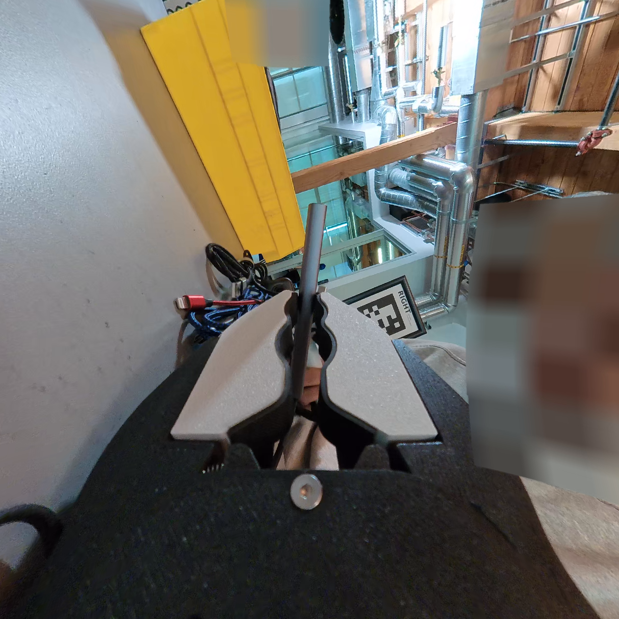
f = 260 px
1. How far is the white table near [80, 235] to the thin dark grey slab near [313, 248]?
Approx. 8.8 centimeters.
2. How far is the yellow board near [227, 139] to the red plug near [191, 300]?
Approx. 26.1 centimeters.
3. The red plug near [191, 300] and point [290, 404]: which one is nearer to the camera?
Point [290, 404].
4. How much more distant than the white table near [80, 235] is the thin dark grey slab near [313, 248]?
Approx. 3.6 centimeters.
5. For the black-and-white marker tag near [387, 311] and the yellow board near [227, 139], which is farther from the camera?
The black-and-white marker tag.
